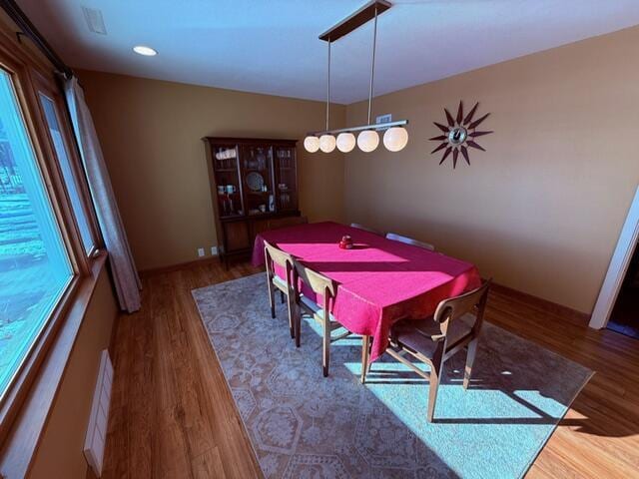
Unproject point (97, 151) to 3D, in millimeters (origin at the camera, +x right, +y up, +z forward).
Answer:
(-2018, 803, 2381)

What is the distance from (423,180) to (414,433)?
296 cm

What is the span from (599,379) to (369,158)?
3611 millimetres

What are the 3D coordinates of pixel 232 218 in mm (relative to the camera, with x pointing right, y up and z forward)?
(-1187, 292, 3561)

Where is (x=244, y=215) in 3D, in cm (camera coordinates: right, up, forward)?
(-105, 34, 366)

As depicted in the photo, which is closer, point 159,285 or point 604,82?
point 604,82

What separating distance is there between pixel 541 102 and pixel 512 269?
1.65 m

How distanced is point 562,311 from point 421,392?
1868 mm

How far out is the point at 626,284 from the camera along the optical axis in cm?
305

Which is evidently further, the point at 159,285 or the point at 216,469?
the point at 159,285

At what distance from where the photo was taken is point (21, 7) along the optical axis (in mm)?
1587

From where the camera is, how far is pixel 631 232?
207 cm

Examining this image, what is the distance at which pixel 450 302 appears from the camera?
4.18 ft

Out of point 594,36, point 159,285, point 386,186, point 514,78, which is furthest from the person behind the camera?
point 386,186

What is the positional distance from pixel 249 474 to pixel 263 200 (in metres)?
3.26

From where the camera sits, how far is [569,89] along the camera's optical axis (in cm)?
226

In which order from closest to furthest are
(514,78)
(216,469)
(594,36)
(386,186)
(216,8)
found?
(216,469), (216,8), (594,36), (514,78), (386,186)

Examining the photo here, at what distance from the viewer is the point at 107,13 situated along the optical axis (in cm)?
169

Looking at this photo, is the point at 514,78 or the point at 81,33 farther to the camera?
the point at 514,78

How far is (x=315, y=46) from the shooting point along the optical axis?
7.36ft

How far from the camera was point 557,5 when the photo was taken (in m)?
1.67

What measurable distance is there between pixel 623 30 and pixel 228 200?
4046mm

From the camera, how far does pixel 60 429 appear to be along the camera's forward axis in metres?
1.06
